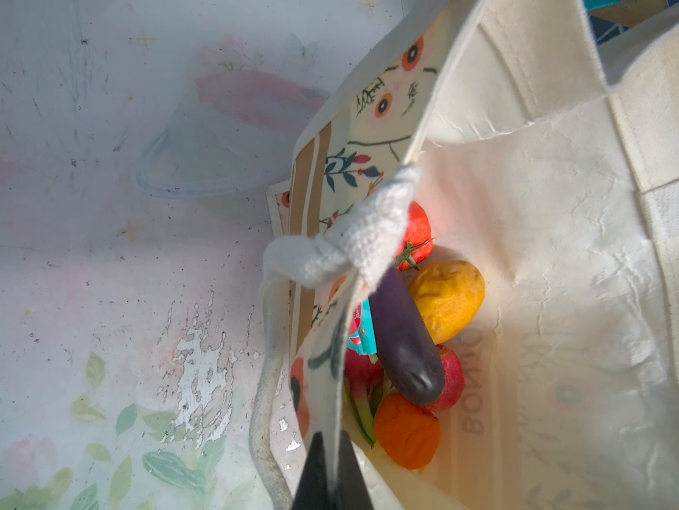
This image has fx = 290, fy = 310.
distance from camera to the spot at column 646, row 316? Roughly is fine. Roughly 9 in
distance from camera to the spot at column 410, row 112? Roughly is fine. Roughly 4 in
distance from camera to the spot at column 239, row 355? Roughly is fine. Roughly 12 in
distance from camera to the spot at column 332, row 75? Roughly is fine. Roughly 17 in
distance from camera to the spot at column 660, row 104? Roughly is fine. Roughly 7 in
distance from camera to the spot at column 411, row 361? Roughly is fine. Roughly 9 in
